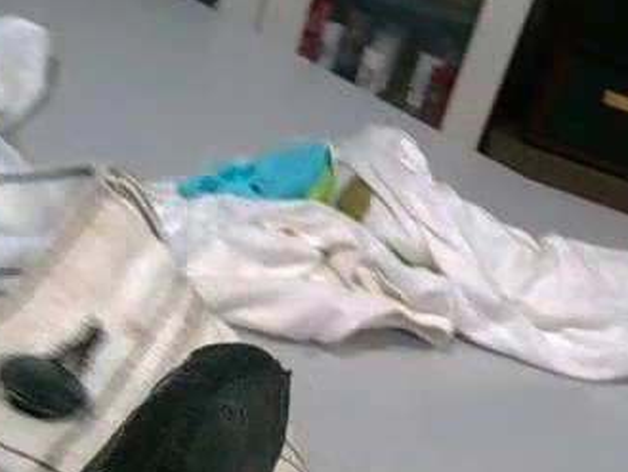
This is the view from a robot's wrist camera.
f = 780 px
does pixel (237, 222) sit further than 860mm away from the lens
1. Yes
2. No
Answer: 2. No
Can you tell how far pixel (100, 381) is from the camera?
1. 107mm
2. 162mm
Answer: 2. 162mm
Camera-to-pixel (577, 469) range?
1. 744mm
2. 340mm
Answer: 2. 340mm
